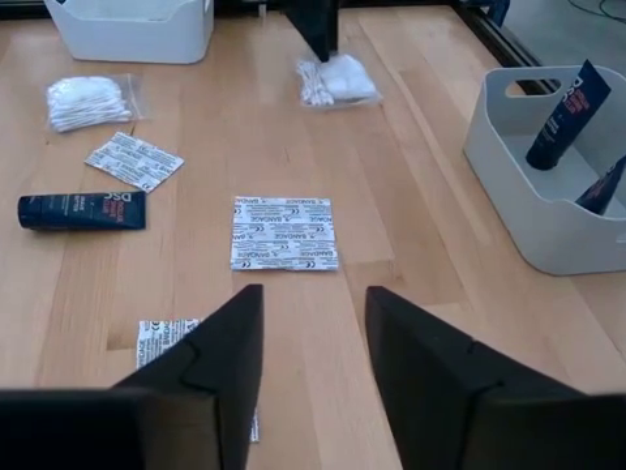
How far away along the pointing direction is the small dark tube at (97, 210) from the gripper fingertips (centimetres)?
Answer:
26 centimetres forward.
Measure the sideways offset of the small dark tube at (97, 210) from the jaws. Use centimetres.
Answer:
17 centimetres to the left to line up with the small dark tube at (97, 210).
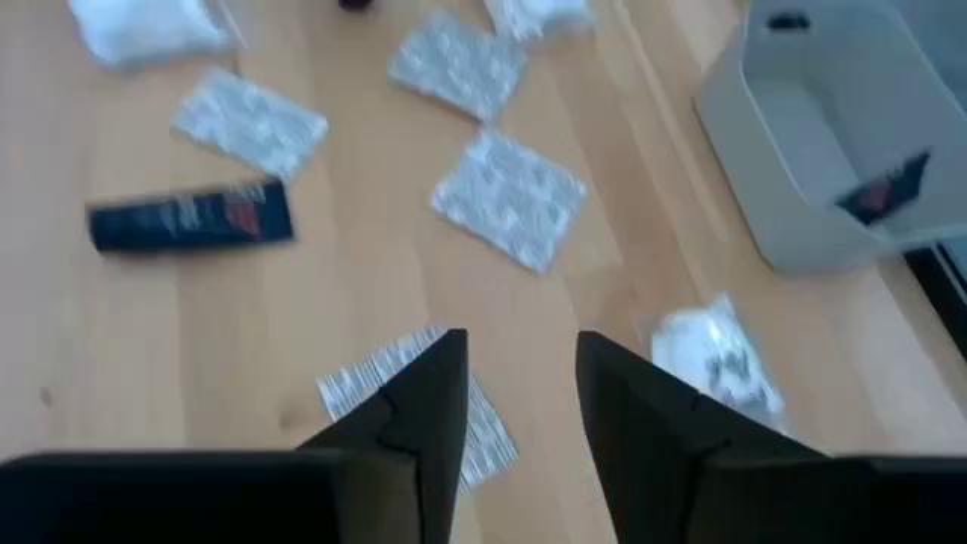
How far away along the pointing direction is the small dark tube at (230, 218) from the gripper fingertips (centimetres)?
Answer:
19 centimetres forward.
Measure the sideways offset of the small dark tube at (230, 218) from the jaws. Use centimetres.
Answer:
16 centimetres to the left to line up with the small dark tube at (230, 218).
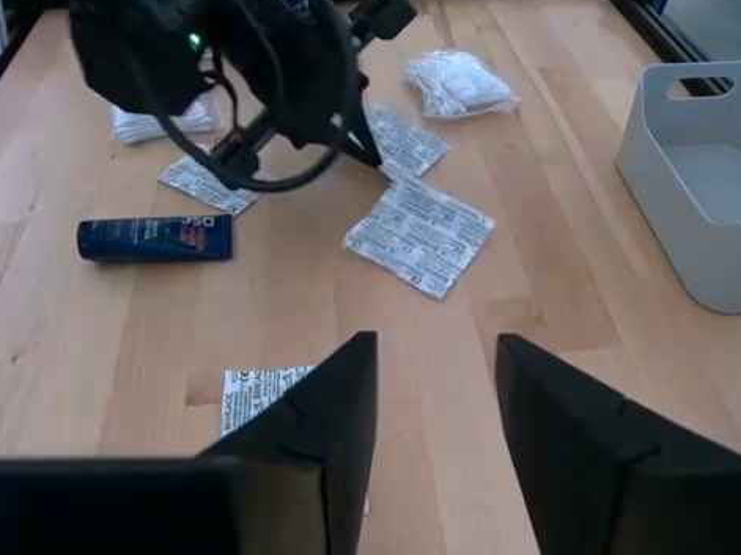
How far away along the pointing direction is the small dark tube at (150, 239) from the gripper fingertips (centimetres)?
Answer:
25 centimetres forward.
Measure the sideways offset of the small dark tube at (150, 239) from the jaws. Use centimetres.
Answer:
18 centimetres to the left to line up with the small dark tube at (150, 239).
